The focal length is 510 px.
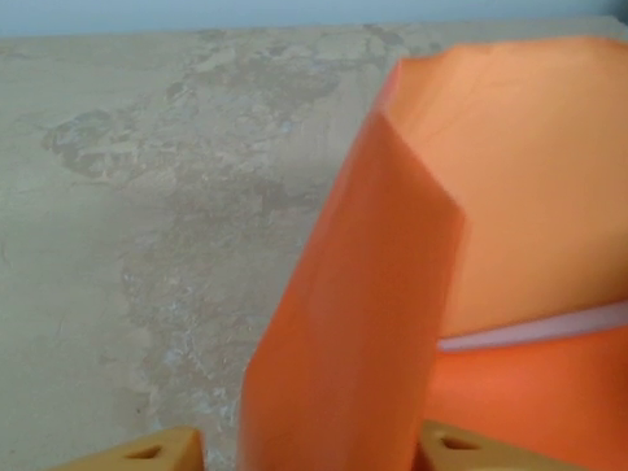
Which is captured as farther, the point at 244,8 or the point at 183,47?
the point at 244,8

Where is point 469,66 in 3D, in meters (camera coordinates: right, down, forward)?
(0.032, -0.034, 0.106)

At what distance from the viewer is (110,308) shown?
274 mm

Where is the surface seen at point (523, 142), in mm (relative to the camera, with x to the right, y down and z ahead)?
(46, -21, 115)

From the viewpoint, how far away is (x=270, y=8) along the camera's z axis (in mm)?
547

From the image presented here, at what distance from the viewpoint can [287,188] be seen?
35.8 cm

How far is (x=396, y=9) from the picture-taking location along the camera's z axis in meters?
0.606

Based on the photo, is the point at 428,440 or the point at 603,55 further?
the point at 603,55

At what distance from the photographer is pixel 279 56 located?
1.552 feet

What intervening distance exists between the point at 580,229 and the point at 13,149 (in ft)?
1.156

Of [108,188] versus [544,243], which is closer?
[544,243]

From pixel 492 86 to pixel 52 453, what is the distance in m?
0.232

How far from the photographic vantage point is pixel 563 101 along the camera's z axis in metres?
0.113

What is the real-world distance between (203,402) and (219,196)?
146 mm

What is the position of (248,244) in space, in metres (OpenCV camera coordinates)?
(-0.042, 0.006, 0.319)

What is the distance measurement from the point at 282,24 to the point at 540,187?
50.3cm

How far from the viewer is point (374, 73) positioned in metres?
0.479

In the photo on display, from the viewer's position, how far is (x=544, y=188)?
0.395 ft

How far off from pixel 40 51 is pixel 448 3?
459mm

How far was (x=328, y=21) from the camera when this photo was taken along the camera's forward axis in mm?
583

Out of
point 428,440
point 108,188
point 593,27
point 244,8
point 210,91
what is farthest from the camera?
point 593,27

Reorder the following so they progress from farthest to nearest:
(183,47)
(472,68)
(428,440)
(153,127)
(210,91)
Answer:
(183,47) → (210,91) → (153,127) → (472,68) → (428,440)

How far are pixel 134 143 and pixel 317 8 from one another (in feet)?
0.993
